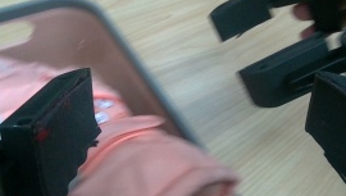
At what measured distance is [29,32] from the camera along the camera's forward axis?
0.25m

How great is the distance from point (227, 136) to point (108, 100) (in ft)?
0.47

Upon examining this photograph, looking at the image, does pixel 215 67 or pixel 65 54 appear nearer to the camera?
pixel 65 54

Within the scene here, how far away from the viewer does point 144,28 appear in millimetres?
357

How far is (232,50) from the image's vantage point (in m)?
0.36

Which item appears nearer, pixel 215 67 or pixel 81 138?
pixel 81 138

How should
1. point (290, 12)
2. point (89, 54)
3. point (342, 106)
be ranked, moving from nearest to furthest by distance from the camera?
1. point (342, 106)
2. point (89, 54)
3. point (290, 12)

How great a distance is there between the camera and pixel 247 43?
37.2 centimetres

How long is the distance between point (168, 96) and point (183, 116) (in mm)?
29

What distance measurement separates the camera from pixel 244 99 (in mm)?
319

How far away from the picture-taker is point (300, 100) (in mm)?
330

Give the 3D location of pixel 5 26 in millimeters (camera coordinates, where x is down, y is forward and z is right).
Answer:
(-63, 239, -146)

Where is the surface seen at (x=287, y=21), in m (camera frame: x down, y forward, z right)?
(-0.116, 0.411, 0.174)

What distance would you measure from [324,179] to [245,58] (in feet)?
0.53

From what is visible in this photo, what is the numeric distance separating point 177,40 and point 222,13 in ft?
0.56

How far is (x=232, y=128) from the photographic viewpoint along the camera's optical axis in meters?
0.30

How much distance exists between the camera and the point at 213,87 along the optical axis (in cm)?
32.1
